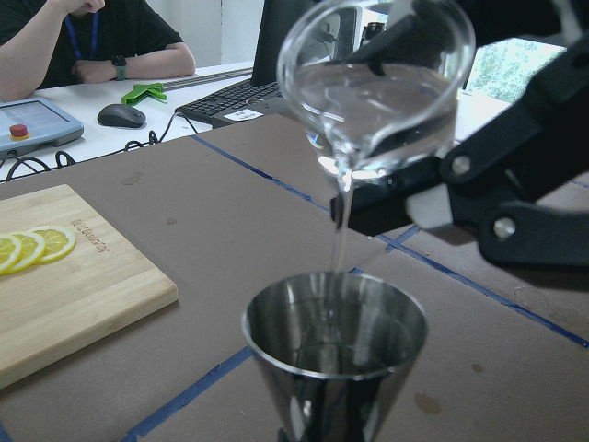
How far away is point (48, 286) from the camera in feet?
1.192

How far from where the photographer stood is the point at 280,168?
2.108 feet

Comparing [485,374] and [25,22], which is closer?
[485,374]

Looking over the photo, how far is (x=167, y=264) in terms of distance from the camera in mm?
431

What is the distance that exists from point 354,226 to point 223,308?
0.892 feet

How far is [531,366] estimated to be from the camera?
1.195 ft

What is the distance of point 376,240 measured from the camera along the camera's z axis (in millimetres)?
503

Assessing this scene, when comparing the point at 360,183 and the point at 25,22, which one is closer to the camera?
the point at 360,183

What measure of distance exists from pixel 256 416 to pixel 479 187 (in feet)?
0.843

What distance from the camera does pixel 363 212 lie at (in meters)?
0.129

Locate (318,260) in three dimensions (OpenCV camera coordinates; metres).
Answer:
(0.026, 0.040, 0.463)

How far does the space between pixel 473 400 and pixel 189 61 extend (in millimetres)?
1290

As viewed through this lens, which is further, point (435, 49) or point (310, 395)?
point (310, 395)

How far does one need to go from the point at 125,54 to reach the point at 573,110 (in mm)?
1436

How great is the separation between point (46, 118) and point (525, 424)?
3.217 ft

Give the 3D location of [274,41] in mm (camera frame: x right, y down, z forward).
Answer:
(-41, -362, 854)

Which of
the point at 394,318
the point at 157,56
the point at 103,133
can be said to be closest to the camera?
the point at 394,318

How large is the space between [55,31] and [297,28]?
1.167m

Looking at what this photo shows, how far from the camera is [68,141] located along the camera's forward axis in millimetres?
875

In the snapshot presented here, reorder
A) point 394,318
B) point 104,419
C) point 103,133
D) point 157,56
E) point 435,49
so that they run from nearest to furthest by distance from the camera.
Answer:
point 435,49
point 394,318
point 104,419
point 103,133
point 157,56

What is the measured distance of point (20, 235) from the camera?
404 millimetres

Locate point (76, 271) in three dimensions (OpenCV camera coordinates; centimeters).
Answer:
(-19.6, 4.3, 38.3)

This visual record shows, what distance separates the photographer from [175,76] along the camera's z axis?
1337mm
